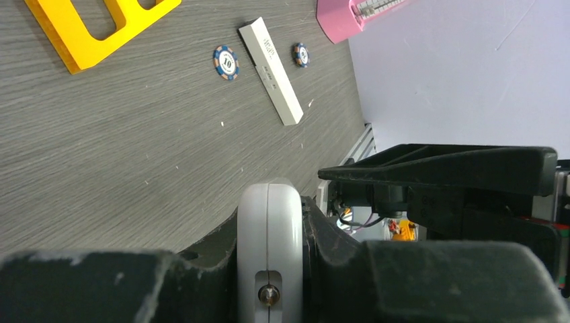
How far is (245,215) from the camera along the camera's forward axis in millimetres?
81

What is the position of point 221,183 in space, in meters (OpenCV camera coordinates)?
(-0.072, 0.024, 0.330)

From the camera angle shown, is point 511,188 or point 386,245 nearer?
point 386,245

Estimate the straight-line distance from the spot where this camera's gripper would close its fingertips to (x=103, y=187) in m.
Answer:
0.156

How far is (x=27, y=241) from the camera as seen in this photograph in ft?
0.602

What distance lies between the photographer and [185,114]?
29.3 cm

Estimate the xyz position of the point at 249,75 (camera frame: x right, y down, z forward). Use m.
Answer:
(-0.047, -0.114, 0.383)

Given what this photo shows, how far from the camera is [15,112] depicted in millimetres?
181

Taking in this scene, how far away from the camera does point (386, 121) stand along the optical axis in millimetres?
805

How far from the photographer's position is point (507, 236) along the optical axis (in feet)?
0.507

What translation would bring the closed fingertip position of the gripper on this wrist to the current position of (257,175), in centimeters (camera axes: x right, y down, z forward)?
(-3.3, 0.0, 23.7)

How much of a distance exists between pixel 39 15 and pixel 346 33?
0.533 metres

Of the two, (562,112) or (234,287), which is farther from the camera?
(562,112)

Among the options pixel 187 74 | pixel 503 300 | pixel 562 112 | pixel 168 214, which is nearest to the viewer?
pixel 503 300

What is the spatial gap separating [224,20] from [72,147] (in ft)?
0.744

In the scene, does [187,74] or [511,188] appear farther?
[187,74]

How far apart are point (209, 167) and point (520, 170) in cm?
26.4

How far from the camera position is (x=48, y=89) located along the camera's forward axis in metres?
0.197

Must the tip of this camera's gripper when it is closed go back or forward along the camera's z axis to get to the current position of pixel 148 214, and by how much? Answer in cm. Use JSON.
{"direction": "forward", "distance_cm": 10.4}

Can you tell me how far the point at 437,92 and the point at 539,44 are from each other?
20.2cm

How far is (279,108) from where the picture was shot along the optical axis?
0.427m

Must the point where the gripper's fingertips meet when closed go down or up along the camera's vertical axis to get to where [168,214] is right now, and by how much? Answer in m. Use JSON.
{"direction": "down", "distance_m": 0.030}

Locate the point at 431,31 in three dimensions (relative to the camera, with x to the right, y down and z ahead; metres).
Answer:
(0.339, -0.300, 0.664)

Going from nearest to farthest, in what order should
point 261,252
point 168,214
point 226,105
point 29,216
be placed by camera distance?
point 261,252, point 29,216, point 168,214, point 226,105

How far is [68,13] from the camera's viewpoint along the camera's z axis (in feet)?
0.642

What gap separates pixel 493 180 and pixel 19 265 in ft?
0.579

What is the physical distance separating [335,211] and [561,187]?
428mm
